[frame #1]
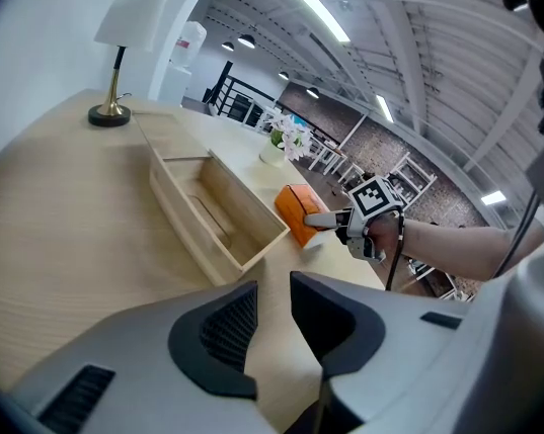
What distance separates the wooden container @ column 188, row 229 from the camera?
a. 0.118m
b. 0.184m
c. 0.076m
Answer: b
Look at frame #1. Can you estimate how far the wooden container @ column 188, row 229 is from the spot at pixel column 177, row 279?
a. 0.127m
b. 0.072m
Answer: b
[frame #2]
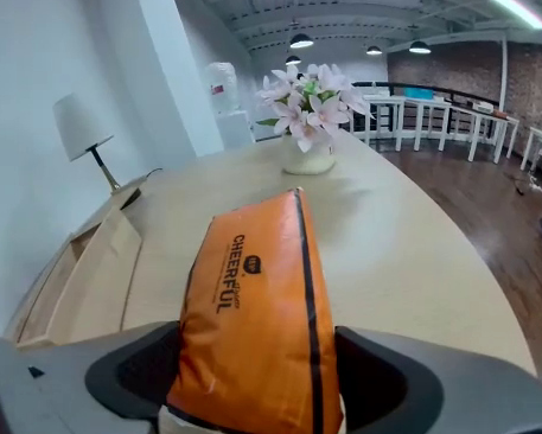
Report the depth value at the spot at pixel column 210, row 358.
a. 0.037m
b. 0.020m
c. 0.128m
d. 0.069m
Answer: d
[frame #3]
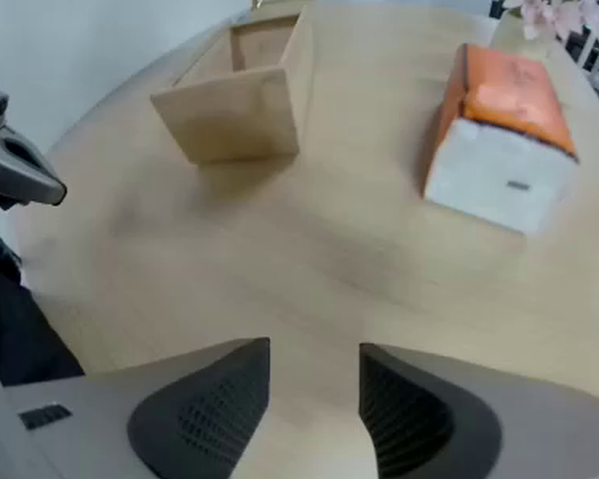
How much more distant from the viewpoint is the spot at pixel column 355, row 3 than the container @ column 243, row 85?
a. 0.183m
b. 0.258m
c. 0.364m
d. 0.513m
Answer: c
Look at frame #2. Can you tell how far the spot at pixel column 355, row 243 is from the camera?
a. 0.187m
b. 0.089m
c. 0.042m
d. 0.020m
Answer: a
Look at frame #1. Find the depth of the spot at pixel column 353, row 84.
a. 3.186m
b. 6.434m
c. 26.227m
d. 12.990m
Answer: a
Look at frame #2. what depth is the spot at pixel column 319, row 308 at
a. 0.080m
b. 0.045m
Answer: a
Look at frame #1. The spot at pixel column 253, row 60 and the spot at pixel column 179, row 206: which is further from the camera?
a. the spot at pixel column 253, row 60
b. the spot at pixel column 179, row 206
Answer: a
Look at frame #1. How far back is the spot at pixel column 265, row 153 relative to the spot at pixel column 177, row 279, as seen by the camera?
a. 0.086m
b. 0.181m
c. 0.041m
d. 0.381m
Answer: d
